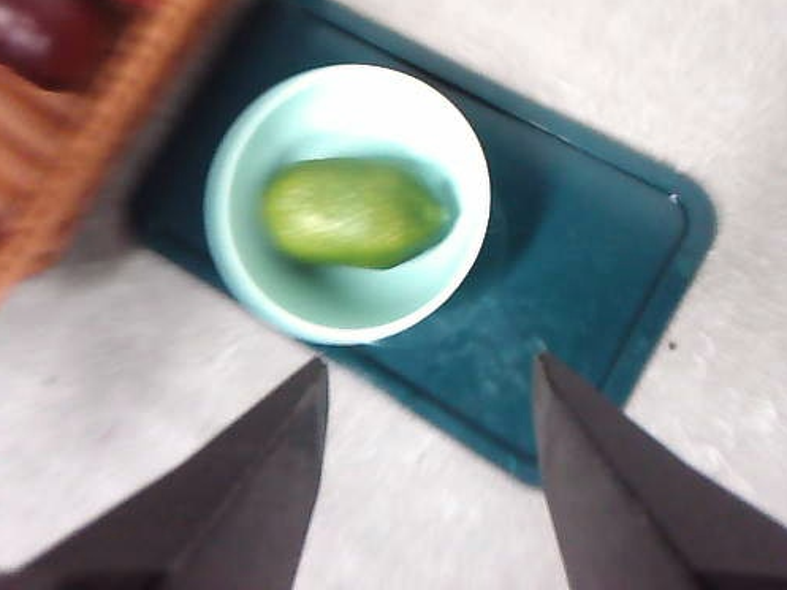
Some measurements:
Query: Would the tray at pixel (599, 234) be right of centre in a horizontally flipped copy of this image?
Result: No.
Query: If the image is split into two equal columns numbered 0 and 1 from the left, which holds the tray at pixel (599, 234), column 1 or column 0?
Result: Column 1.
